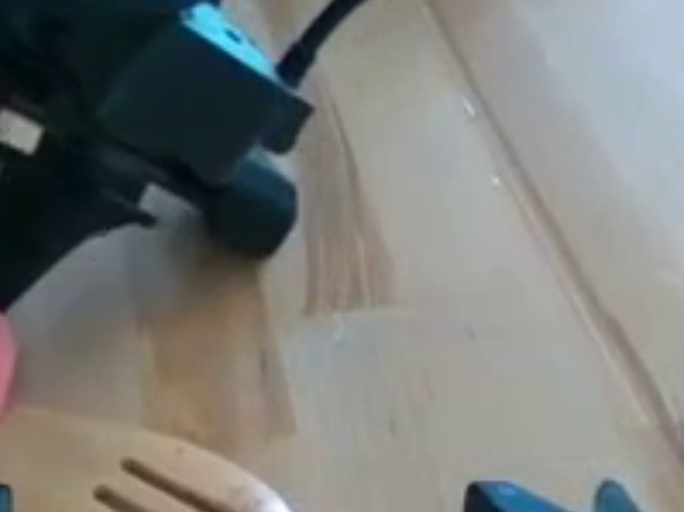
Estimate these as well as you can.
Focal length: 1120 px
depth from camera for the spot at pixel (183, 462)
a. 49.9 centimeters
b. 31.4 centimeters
b. 31.4 centimeters
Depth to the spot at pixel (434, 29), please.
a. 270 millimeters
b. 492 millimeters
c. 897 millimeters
b. 492 millimeters
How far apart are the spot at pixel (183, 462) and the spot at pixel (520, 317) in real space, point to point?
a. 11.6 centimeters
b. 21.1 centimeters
a. 11.6 centimeters
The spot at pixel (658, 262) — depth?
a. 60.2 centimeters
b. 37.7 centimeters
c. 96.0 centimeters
b. 37.7 centimeters
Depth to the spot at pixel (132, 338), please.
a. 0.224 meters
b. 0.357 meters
b. 0.357 meters
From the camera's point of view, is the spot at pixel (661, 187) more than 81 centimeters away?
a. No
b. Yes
a. No
